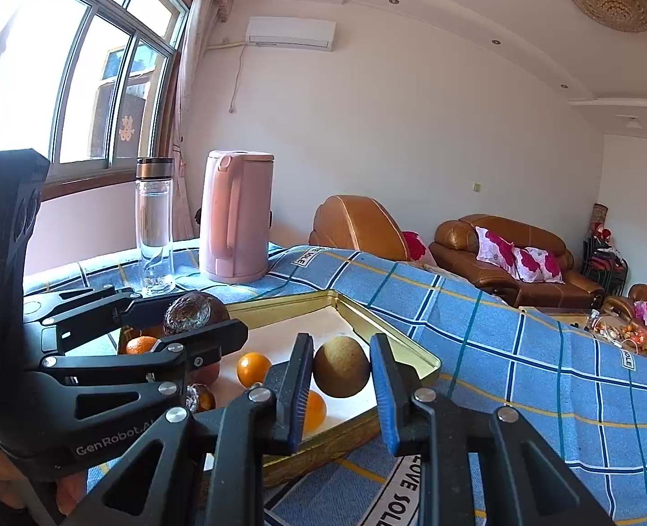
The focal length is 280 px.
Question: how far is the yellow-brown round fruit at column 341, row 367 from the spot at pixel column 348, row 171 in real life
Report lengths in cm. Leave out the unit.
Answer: 249.6

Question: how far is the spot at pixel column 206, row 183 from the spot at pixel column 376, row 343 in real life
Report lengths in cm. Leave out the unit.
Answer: 43.5

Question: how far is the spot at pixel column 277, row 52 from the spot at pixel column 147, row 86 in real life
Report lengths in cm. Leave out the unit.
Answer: 119.8

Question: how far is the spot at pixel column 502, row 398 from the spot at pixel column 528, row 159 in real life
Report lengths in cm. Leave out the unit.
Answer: 336.3

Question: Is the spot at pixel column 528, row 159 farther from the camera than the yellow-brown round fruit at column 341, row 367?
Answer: yes

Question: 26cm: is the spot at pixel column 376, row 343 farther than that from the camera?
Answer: no

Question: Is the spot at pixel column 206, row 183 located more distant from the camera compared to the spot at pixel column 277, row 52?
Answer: no

